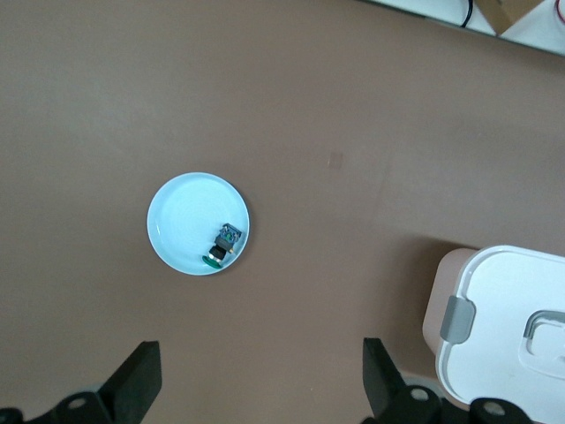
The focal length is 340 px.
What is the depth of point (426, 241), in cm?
62.6
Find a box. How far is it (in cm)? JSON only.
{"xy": [503, 13], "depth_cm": 57.6}
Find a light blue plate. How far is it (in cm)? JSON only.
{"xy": [191, 208], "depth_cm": 62.7}
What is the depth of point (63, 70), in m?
0.62
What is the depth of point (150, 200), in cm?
63.1
